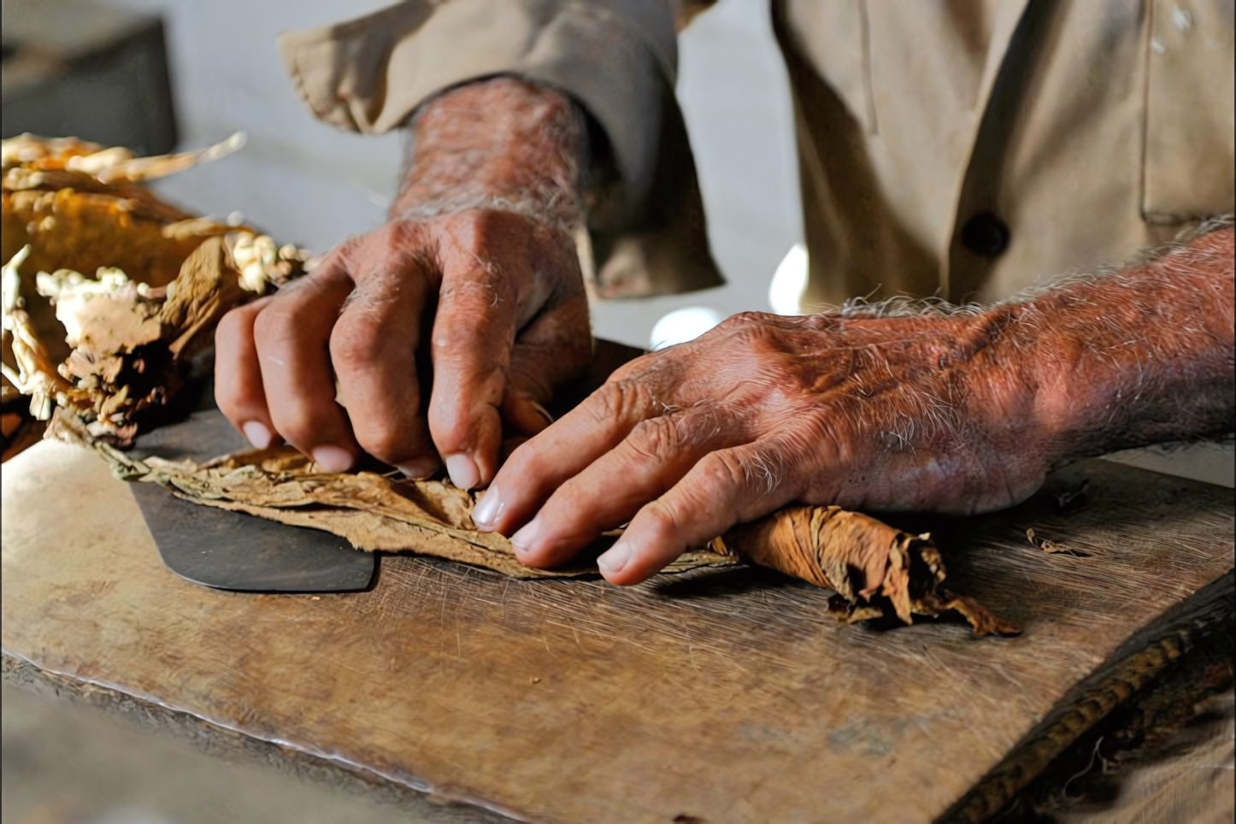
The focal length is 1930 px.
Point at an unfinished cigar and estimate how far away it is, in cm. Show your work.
Pixel: (445, 532)
Endpoints: (52, 427), (1009, 627)
Apparent size = sqrt((1009 - 52)^2 + (627 - 427)^2) = 978 px
Real size: about 32.0 cm
Distance from the camera = focal length * real size / apparent size = 1930 * 32.0 / 978 = 63.1 cm
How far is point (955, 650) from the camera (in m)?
0.574
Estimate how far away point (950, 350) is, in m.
0.630
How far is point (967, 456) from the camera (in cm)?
61.8
